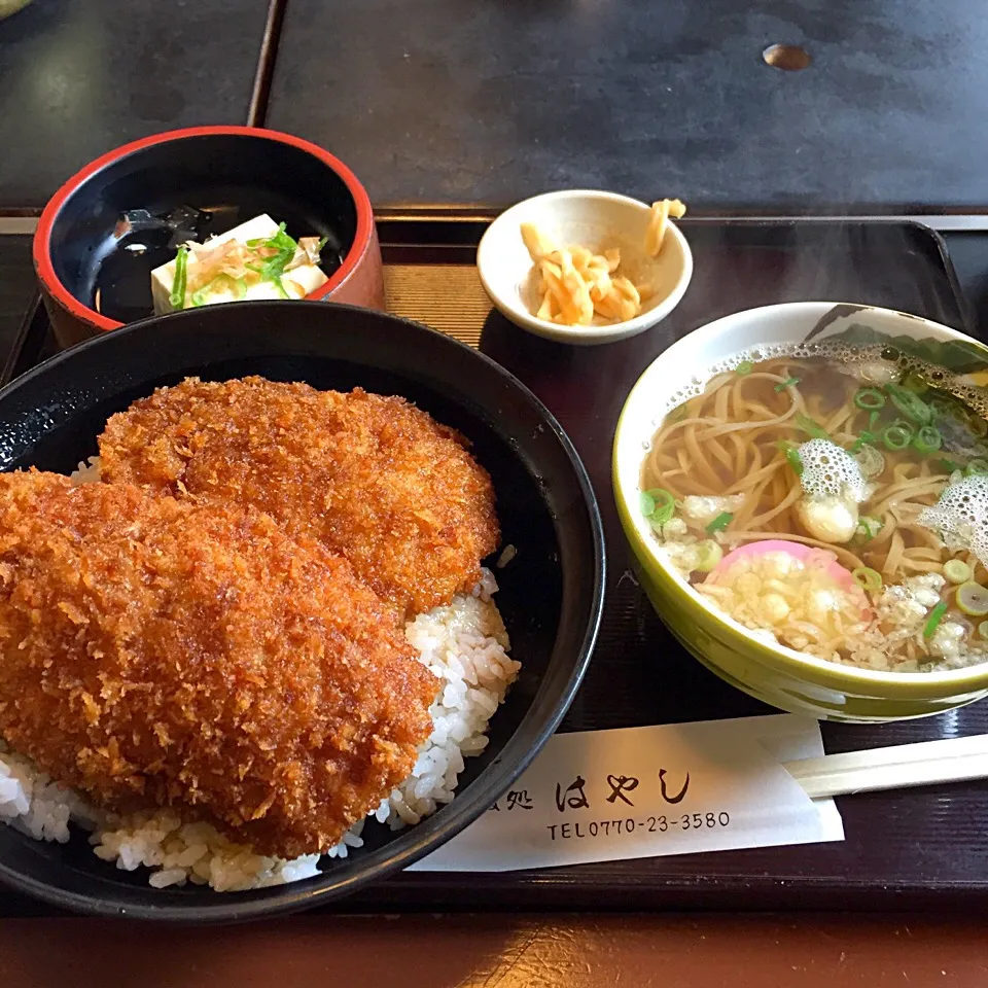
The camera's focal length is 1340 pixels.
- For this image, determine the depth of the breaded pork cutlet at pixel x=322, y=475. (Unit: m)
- 0.411 m
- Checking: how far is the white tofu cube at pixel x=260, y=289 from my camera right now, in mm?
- 474 mm
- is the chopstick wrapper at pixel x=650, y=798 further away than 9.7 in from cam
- yep
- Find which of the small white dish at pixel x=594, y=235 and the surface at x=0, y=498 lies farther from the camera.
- the small white dish at pixel x=594, y=235
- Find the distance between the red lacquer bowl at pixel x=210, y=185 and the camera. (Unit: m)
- 0.528 m
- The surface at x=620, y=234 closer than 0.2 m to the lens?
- nope
